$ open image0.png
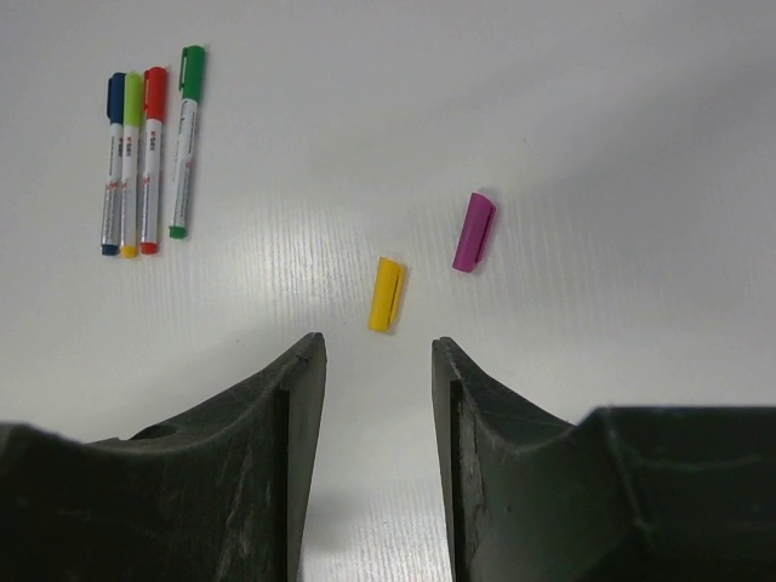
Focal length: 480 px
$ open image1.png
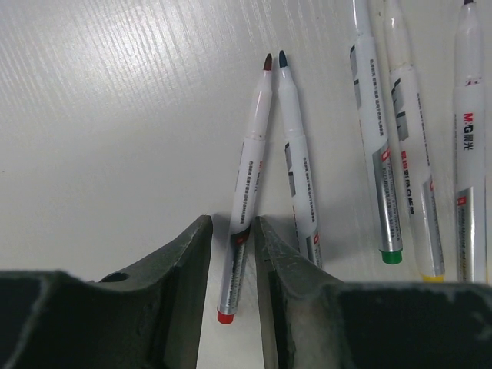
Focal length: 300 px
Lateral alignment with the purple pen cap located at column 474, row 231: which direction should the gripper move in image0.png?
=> right
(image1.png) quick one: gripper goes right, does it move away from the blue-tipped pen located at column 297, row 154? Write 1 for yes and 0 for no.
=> 0
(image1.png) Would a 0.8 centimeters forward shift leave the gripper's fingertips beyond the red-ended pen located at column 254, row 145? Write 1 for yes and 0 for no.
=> 0
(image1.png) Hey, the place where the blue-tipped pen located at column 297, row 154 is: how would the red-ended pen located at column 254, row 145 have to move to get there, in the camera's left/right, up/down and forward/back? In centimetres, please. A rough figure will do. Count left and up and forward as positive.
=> (-2, 0, 0)
